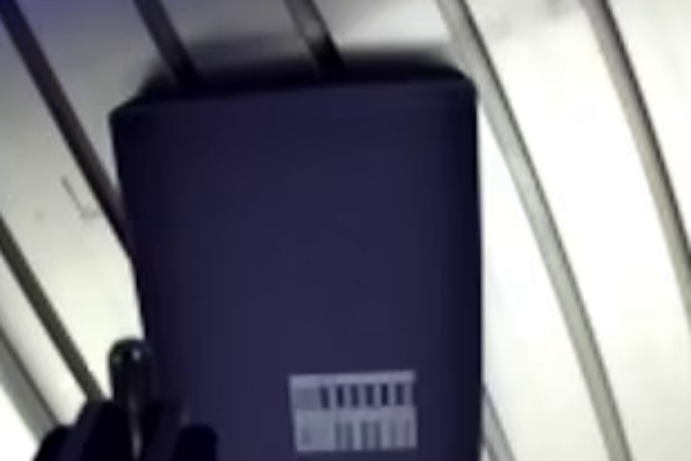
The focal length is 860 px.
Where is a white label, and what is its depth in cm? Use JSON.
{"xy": [352, 410], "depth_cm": 35.0}
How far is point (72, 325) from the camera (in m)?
0.352
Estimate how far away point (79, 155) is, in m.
0.325
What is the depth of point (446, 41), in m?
0.291
